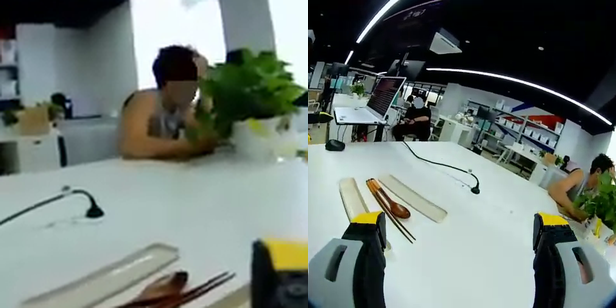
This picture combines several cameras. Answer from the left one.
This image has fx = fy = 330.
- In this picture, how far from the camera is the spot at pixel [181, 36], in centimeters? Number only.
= 369.4
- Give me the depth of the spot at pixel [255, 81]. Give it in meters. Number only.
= 1.014
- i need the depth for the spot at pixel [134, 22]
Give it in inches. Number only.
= 172.6
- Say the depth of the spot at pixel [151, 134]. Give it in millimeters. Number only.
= 1473
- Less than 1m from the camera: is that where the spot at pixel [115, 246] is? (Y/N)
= Y
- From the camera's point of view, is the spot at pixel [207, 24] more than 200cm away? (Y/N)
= Y
